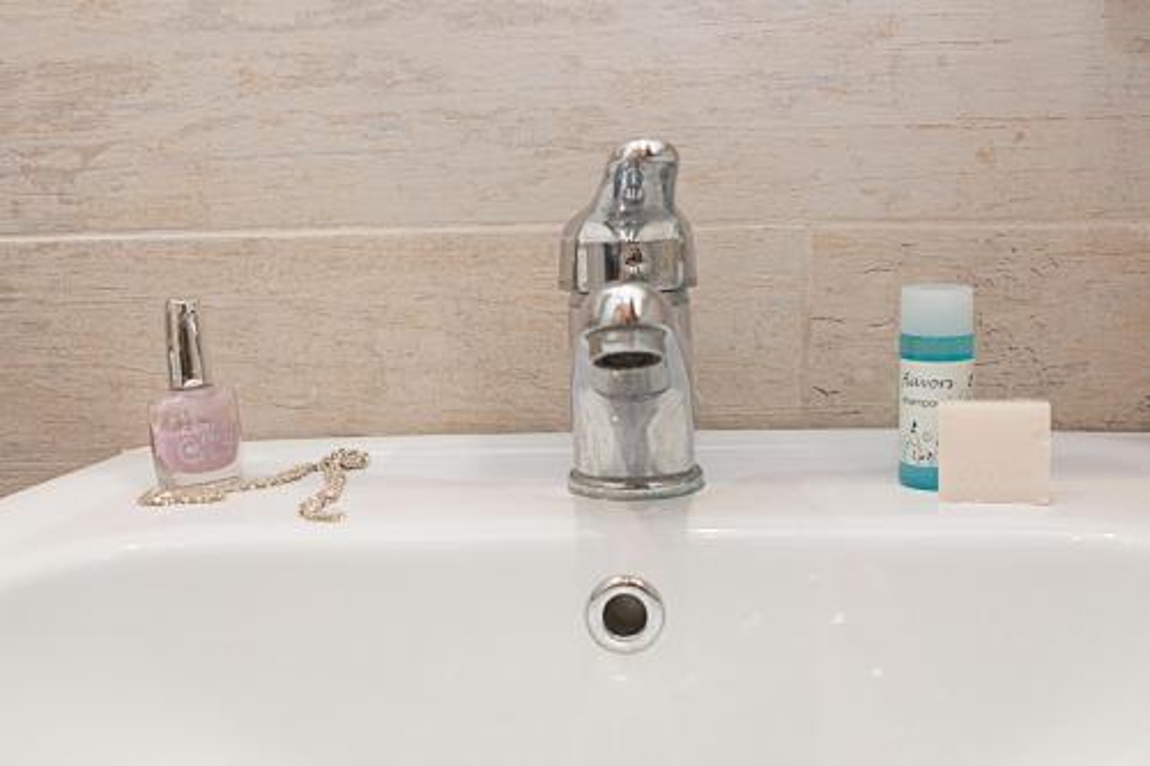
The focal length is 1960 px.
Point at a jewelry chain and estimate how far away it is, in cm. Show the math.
Location: (284, 477)
Opposite edges: (139, 502), (366, 465)
Size in pixels = √((366 - 139)² + (502 - 465)²) = 230 px
Physical size ≈ 9.1 cm
Distance from the camera = focal length · physical size / size in pixels = 1960 · 9.1 / 230 = 77.5 cm
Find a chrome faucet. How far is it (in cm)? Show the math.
Location: (633, 330)
Opposite edges: (629, 141), (633, 495)
Size in pixels = √((633 - 629)² + (495 - 141)²) = 354 px
Physical size ≈ 12.9 cm
Distance from the camera = focal length · physical size / size in pixels = 1960 · 12.9 / 354 = 71.4 cm
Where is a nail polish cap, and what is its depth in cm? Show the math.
Location: (185, 346)
Opposite edges: (180, 300), (189, 387)
Size in pixels = √((189 - 180)² + (387 - 300)²) = 87 px
Physical size ≈ 3.4 cm
Distance from the camera = focal length · physical size / size in pixels = 1960 · 3.4 / 87 = 76.6 cm
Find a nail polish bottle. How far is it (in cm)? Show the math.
Location: (192, 410)
Opposite edges: (182, 300), (198, 484)
Size in pixels = √((198 - 182)² + (484 - 300)²) = 185 px
Physical size ≈ 7.1 cm
Distance from the camera = focal length · physical size / size in pixels = 1960 · 7.1 / 185 = 75.2 cm
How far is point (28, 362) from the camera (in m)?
0.832
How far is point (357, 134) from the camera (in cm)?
81.0
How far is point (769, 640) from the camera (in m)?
0.689
